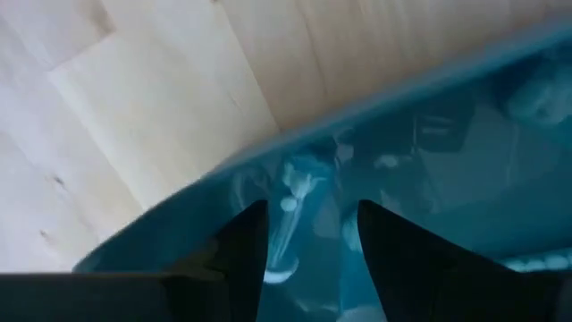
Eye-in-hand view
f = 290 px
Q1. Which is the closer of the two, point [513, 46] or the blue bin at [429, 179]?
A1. Point [513, 46].

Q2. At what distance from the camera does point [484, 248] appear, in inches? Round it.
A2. ~5 in.

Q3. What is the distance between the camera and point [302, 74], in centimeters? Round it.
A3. ~12 cm.

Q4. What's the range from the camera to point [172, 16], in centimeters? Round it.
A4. ~11 cm.

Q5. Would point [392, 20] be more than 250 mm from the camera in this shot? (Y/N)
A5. N.

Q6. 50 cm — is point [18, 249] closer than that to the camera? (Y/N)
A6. Y.

